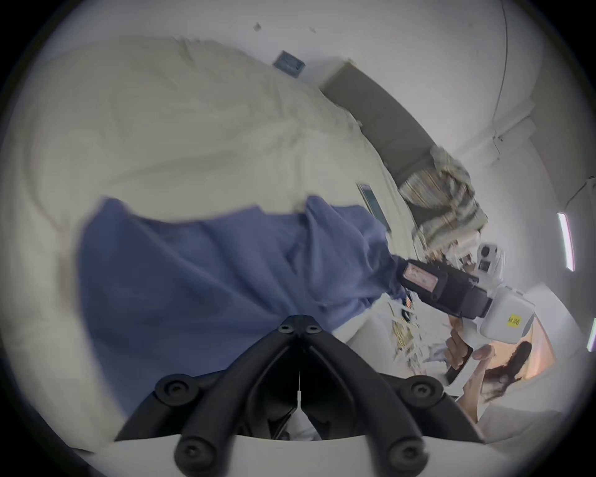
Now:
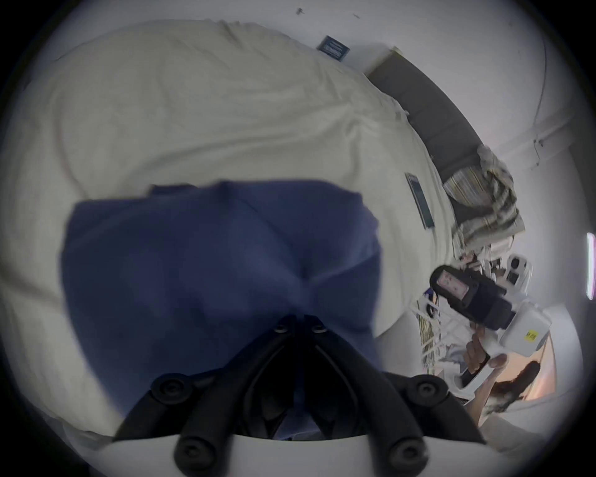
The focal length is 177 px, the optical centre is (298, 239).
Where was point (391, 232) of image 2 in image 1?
hidden
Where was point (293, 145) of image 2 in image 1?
[232, 164]
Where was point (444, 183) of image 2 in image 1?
[400, 188]
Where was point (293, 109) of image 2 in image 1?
[236, 128]
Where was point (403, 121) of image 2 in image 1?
[355, 132]
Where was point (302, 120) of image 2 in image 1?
[244, 139]
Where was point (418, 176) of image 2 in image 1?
[370, 184]
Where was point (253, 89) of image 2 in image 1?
[199, 111]
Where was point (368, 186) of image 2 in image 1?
hidden
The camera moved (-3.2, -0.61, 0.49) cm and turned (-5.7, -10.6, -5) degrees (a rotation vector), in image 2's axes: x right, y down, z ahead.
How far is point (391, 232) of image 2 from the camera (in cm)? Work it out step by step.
Same point in image 1: hidden, so can't triangulate
Depth by eye ≈ 27.7 cm
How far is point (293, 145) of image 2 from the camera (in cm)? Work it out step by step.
Same point in image 1: (232, 164)
Lens distortion: too large to triangulate
Depth by eye ≈ 20.9 cm
